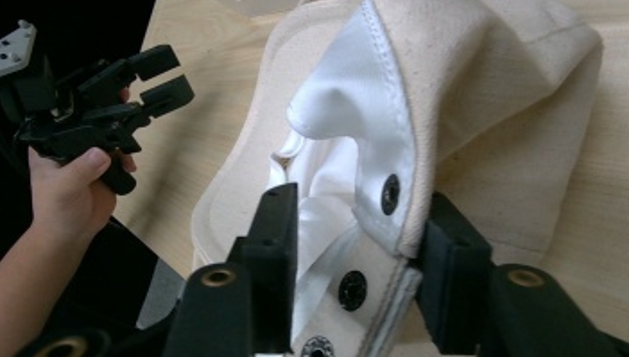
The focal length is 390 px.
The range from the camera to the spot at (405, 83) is 8.6 centimetres.
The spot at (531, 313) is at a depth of 5.9 centimetres.
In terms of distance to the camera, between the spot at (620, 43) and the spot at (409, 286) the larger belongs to the spot at (620, 43).
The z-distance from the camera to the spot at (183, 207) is 37.4 centimetres.
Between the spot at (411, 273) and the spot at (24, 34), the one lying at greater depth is the spot at (24, 34).
